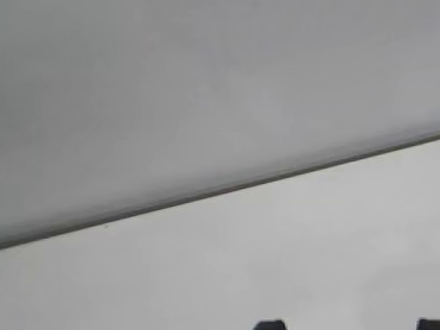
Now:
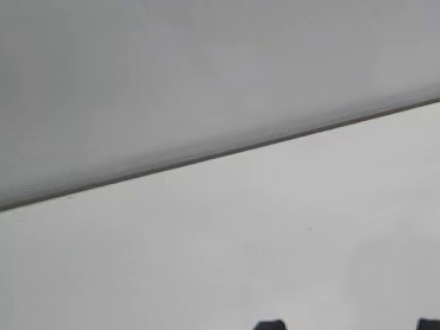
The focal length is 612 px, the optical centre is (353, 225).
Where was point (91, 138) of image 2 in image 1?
[112, 170]
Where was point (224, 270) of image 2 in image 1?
[242, 303]
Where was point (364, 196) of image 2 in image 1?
[384, 229]
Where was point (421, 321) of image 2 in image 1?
on the gripper
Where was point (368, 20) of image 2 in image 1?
[389, 53]
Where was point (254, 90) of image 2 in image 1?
[274, 123]
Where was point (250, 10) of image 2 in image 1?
[272, 44]
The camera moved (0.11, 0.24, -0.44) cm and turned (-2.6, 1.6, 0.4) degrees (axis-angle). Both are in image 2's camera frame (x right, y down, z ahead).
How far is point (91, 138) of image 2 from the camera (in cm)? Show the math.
Match in image 1: (112, 170)
Lens distortion: small
With the camera's turn undone = (112, 170) rotated by (2.6, -1.6, -0.4) degrees = (90, 143)
Disparity in y = 143 - 138 = 5 px, too small to triangulate
Estimated depth: about 25.2 cm
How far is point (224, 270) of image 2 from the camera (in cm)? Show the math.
Match in image 1: (242, 303)
Lens distortion: small
With the camera's turn undone = (242, 303) rotated by (2.6, -1.6, -0.4) degrees = (225, 276)
Disparity in y = 276 - 270 = 6 px, too small to triangulate
Estimated depth: about 25.8 cm
